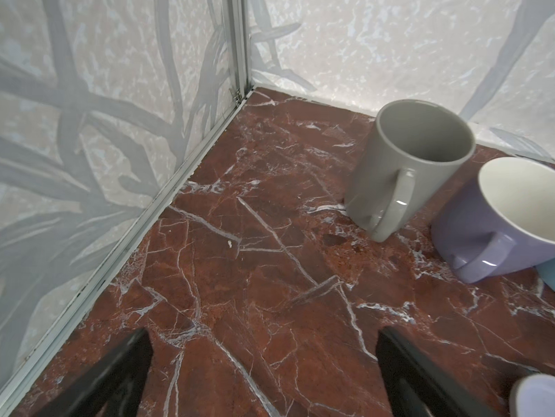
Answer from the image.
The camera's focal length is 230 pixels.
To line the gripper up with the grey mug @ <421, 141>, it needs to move 16.3 cm right.
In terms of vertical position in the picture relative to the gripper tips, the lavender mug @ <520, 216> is further up.
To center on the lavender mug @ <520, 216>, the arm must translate right.
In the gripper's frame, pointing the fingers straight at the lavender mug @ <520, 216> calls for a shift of 26.3 cm right and 2.5 cm down.
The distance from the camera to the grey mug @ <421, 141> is 23.7 cm.
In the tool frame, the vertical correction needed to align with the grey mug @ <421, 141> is 3.8 cm up.
